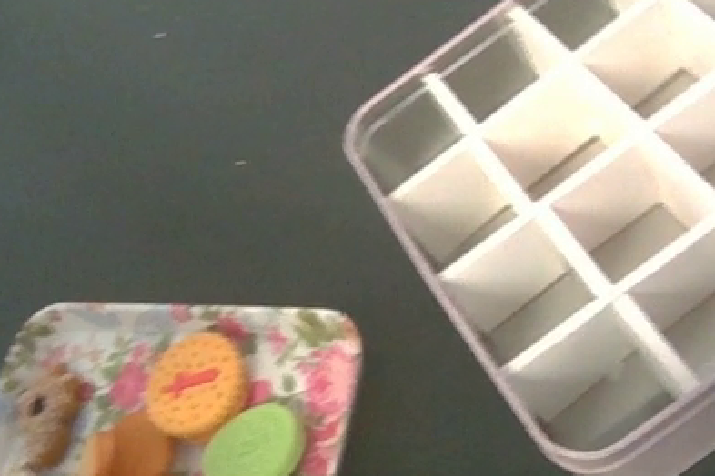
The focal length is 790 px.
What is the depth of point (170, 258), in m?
0.416
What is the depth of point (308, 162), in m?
0.408
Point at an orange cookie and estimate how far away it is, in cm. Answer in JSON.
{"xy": [199, 382], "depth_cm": 35.2}
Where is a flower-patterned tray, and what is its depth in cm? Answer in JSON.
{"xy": [102, 338], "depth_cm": 40.2}
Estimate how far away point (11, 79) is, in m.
0.562
